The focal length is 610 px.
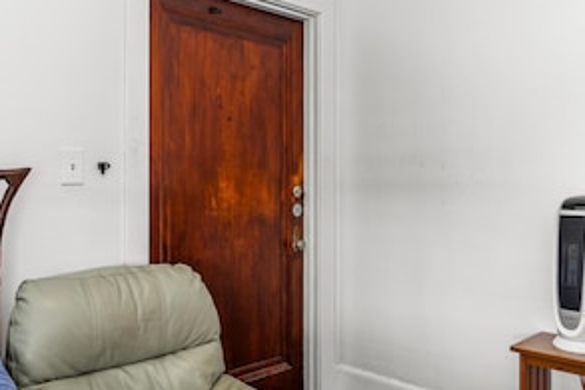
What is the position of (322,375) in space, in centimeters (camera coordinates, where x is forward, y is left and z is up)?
(320, -15, -96)

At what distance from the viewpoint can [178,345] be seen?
2051 mm

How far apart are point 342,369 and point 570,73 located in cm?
183

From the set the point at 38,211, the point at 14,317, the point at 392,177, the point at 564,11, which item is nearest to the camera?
the point at 14,317

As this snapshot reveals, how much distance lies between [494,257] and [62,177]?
5.98ft

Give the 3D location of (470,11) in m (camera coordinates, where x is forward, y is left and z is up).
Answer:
(2.79, -0.79, 0.82)

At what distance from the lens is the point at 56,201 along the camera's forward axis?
2.17 meters

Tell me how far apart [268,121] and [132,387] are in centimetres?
157

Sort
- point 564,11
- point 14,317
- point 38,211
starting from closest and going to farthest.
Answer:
point 14,317, point 38,211, point 564,11

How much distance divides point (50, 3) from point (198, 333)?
4.23 ft

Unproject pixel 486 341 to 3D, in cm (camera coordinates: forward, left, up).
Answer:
(271, -85, -65)

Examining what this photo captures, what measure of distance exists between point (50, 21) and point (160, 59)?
52 centimetres

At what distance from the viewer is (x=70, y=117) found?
2.20 meters

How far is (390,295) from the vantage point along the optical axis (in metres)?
3.07

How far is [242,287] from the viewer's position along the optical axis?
115 inches

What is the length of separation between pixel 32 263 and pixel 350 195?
5.55 ft

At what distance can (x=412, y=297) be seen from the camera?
9.77 feet

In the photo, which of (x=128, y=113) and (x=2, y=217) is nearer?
(x=2, y=217)

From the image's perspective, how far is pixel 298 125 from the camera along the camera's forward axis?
3.20 meters

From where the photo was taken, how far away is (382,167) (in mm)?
3091

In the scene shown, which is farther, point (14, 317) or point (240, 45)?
point (240, 45)

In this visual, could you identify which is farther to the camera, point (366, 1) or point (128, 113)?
point (366, 1)

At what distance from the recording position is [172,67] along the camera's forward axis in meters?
2.62
